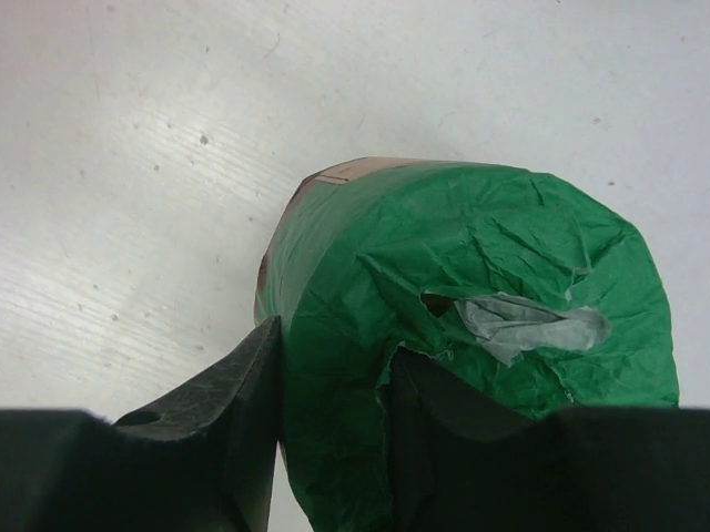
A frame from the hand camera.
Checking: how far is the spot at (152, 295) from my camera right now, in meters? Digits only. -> 0.275
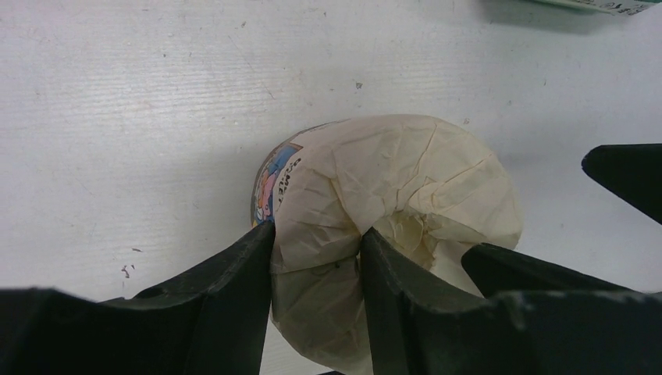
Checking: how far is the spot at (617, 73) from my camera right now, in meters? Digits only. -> 0.300
